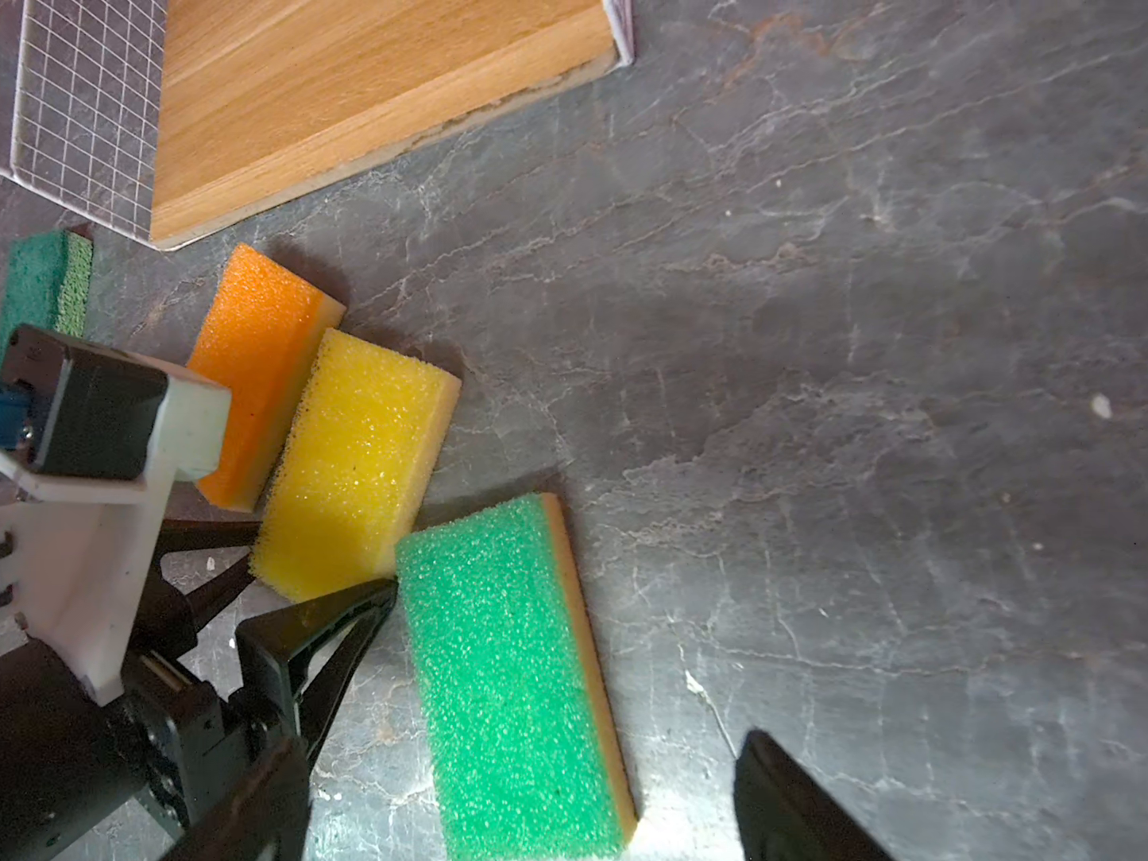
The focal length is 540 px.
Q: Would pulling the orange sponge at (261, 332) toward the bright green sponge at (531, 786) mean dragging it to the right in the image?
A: yes
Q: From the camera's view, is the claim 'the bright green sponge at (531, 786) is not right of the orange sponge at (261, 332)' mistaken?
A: yes
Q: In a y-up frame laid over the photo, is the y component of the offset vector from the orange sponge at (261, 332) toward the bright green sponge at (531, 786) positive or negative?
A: negative
